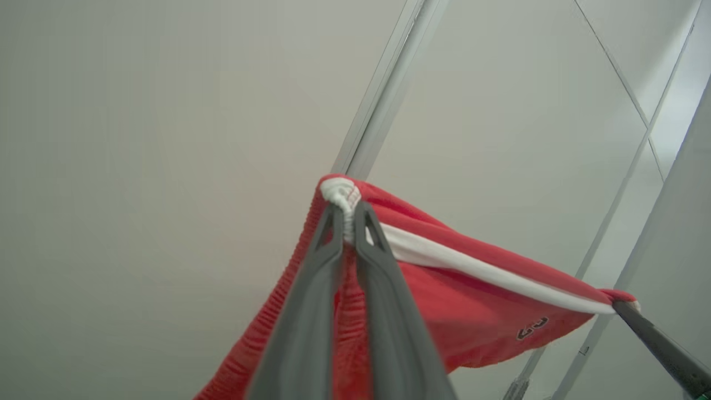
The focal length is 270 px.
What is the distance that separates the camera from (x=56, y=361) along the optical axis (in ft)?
1.131

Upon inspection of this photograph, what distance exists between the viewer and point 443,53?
0.476 meters

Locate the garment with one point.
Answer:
(472,294)

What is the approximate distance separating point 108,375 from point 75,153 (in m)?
0.325

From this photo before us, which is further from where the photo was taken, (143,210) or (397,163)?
(397,163)

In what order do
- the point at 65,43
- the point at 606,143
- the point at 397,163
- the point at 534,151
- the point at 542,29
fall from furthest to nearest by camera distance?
the point at 606,143 → the point at 534,151 → the point at 542,29 → the point at 397,163 → the point at 65,43

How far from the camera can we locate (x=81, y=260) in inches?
13.04

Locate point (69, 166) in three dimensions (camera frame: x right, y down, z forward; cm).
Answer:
(-33.1, -3.0, 30.3)

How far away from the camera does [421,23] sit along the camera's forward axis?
45.1 cm

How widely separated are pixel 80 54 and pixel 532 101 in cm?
76.4

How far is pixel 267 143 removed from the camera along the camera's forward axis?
0.390m

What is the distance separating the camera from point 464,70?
0.503 meters

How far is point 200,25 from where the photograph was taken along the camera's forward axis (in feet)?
1.057

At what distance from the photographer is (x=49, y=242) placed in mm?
312

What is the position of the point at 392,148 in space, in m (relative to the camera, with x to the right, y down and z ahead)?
(0.067, -0.077, 0.484)

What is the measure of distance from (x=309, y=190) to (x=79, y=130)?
0.287 m

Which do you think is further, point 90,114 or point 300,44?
point 300,44

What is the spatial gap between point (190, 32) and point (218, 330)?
1.413 feet
